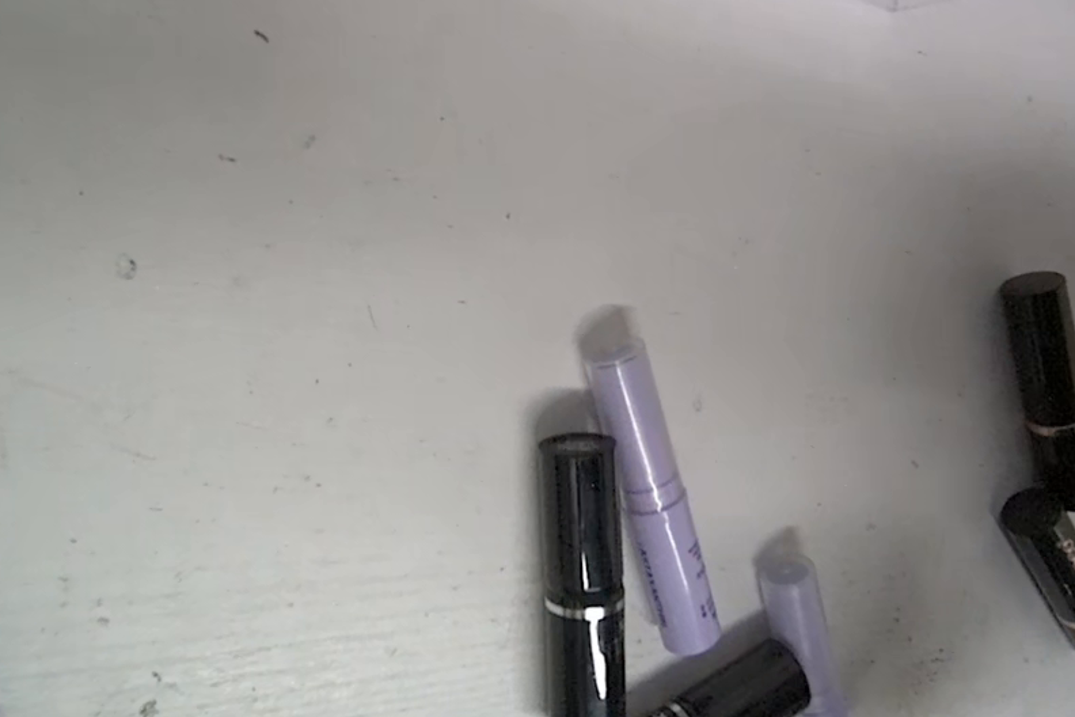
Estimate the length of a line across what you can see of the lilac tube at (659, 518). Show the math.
Physical size ≈ 8.1 cm
Edges: (613, 351), (697, 653)
Size in pixels = √((697 − 613)² + (653 − 351)²) = 313 px
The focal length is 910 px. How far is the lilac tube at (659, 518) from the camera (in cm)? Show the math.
Depth = focal length × physical size / size in pixels = 910 × 8.1 / 313 = 23.5 cm
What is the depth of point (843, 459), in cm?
28.9
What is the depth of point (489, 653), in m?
0.235
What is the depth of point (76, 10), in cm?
18.4
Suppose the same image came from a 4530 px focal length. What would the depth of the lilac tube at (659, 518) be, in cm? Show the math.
Depth = focal length × physical size / size in pixels = 4530 × 8.1 / 313 = 117.2 cm
